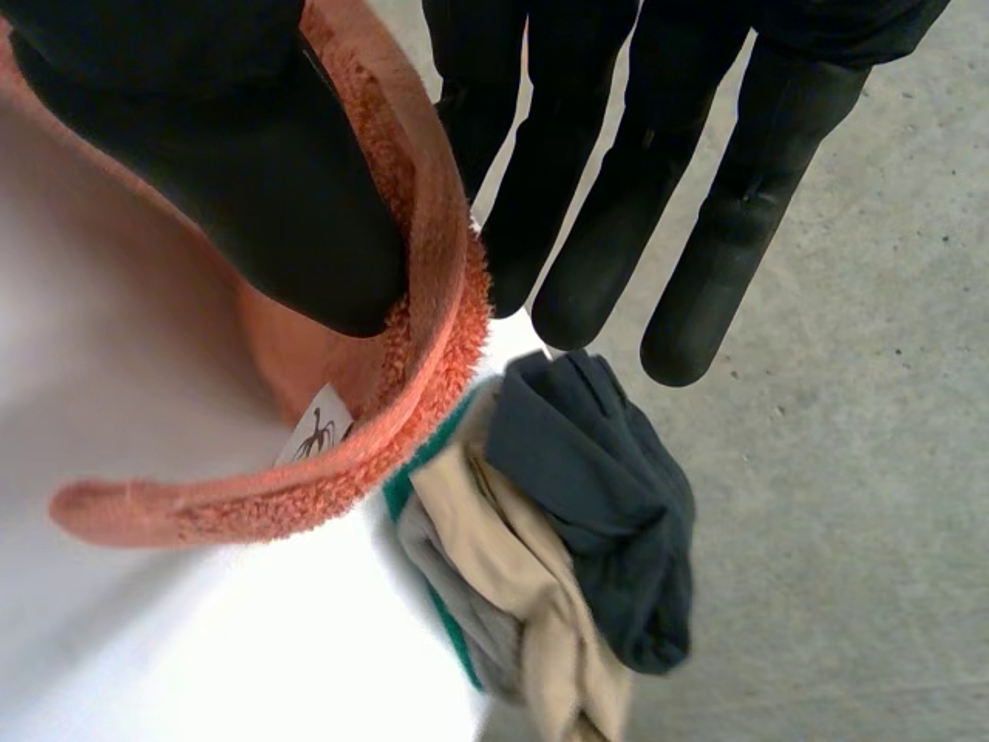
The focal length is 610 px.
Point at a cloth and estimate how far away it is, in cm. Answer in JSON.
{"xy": [567, 439], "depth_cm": 37.9}
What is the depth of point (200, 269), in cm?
38.6
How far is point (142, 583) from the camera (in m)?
0.296
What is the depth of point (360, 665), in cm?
38.4
